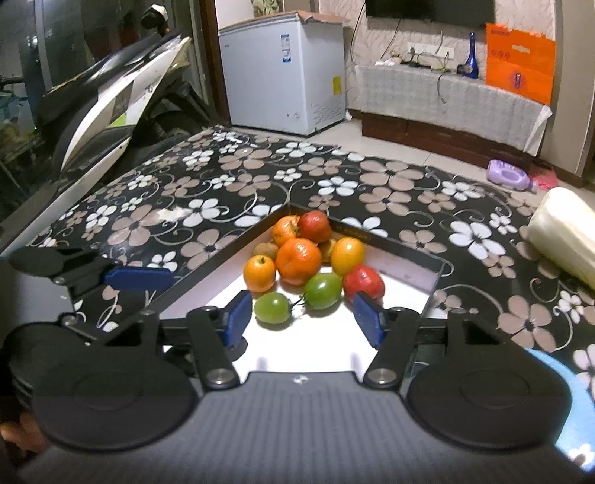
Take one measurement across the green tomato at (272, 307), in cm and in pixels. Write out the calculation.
Physical size ≈ 2.6 cm
Edges: (272, 292), (272, 324)
Size in pixels = 324 − 292 = 32 px
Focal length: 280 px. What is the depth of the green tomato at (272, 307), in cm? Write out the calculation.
Distance from the camera = focal length × physical size ÷ size in pixels = 280 × 2.6 ÷ 32 = 22.8 cm
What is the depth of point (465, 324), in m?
0.07
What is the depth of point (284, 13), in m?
1.34
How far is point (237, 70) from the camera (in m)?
1.84
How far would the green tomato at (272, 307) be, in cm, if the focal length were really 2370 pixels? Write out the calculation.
Distance from the camera = focal length × physical size ÷ size in pixels = 2370 × 2.6 ÷ 32 = 192.6 cm
